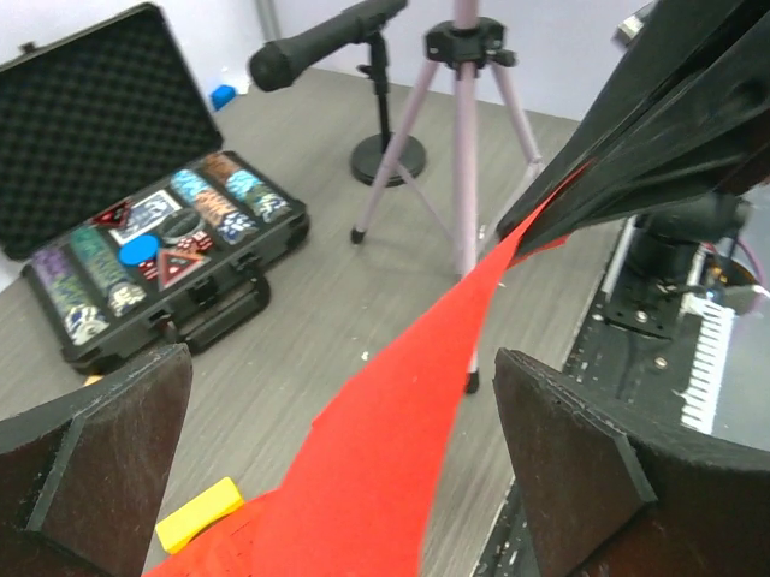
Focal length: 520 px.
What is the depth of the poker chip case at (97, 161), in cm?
61.7
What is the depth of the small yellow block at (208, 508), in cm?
44.2
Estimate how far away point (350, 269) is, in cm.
66.3
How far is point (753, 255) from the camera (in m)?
0.594
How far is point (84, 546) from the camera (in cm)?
8.9
